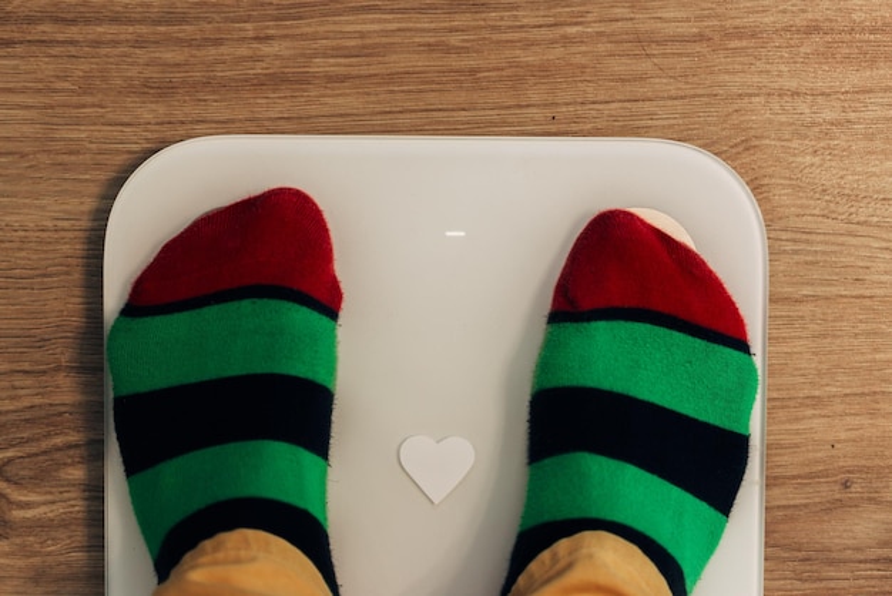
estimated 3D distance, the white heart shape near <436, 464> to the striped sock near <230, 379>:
10.4 cm
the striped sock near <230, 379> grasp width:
10.2 cm
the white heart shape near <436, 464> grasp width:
3.2 cm
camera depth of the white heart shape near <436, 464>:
60.3 cm
